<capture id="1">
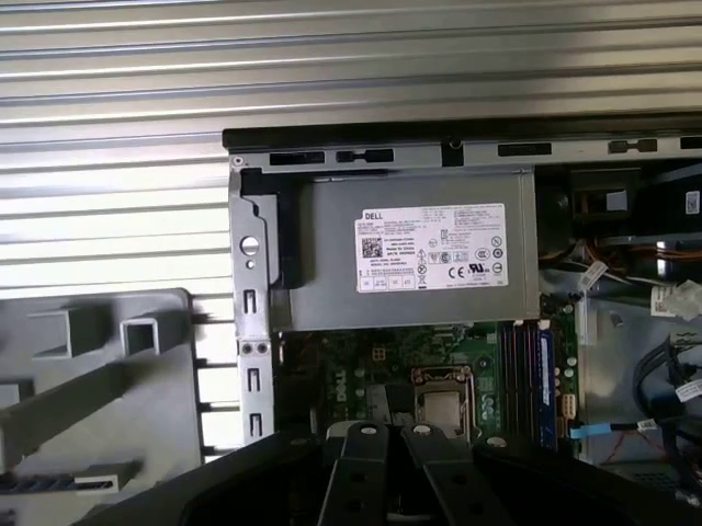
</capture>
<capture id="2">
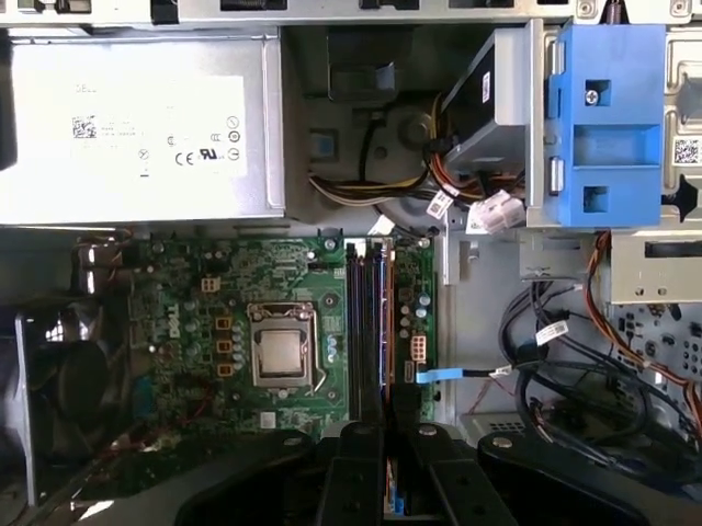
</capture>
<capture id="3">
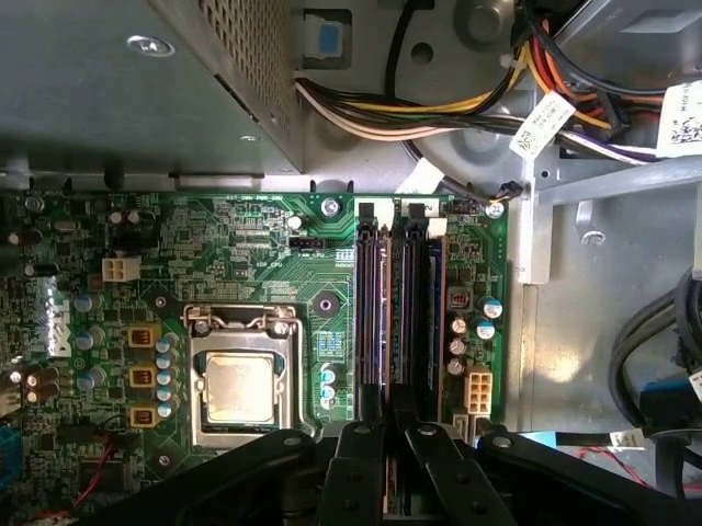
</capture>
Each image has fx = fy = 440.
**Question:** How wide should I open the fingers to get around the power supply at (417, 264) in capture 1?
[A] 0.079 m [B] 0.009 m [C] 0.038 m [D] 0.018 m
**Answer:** [A] 0.079 m

